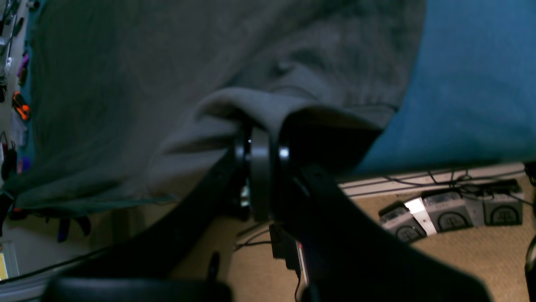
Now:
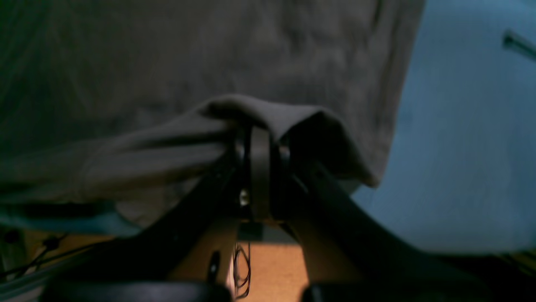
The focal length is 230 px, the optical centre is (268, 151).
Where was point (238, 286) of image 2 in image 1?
hidden
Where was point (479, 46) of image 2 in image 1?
out of view
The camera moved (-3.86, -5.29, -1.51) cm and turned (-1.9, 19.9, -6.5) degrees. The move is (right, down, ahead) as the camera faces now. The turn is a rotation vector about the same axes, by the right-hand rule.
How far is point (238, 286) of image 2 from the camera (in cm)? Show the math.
Match in image 1: hidden, so can't triangulate
Estimated depth ≈ 92.1 cm
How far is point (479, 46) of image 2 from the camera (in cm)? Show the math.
Match in image 1: out of view, so can't triangulate
Estimated depth ≈ 15.1 cm
